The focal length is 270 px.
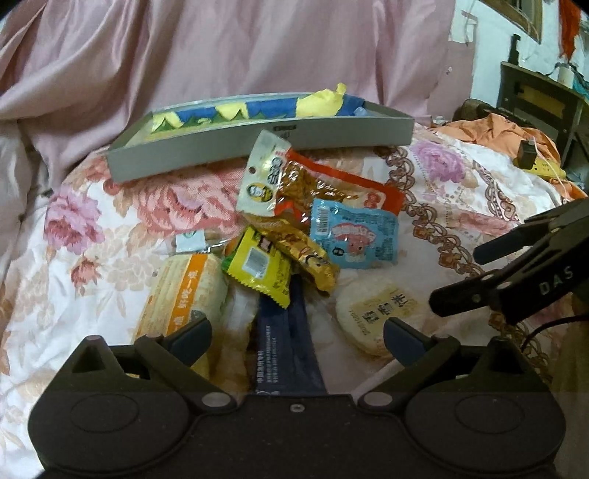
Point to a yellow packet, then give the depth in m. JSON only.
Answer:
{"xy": [260, 272], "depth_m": 0.198}

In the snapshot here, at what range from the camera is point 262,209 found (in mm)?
255

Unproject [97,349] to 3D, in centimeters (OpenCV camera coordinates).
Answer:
(-6.8, 3.3, 7.1)

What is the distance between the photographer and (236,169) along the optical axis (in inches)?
11.20

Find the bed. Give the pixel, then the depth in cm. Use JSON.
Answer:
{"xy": [92, 239], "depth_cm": 25.6}

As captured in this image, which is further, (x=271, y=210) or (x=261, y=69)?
(x=261, y=69)

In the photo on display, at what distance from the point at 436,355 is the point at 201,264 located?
0.160 m

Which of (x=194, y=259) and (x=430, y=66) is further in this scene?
(x=430, y=66)

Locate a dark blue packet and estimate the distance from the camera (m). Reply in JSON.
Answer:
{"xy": [284, 342], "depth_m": 0.173}

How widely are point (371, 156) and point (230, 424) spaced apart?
32.8 centimetres

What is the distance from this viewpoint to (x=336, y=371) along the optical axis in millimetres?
182

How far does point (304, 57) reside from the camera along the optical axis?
487 millimetres

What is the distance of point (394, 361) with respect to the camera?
0.570ft

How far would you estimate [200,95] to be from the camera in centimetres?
47.5

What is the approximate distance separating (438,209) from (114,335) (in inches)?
14.88

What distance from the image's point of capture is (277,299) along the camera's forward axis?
0.196 meters

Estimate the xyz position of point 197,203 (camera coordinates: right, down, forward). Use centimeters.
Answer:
(-11.0, -5.5, 28.6)

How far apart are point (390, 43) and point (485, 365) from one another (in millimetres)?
751

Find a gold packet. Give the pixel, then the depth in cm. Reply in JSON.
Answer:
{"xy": [302, 250], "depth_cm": 22.7}

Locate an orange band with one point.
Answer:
[184,298]

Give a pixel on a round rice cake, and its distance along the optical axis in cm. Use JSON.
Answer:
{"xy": [376, 313], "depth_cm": 20.0}

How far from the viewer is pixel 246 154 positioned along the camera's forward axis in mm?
254

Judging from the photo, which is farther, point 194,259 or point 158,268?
point 158,268
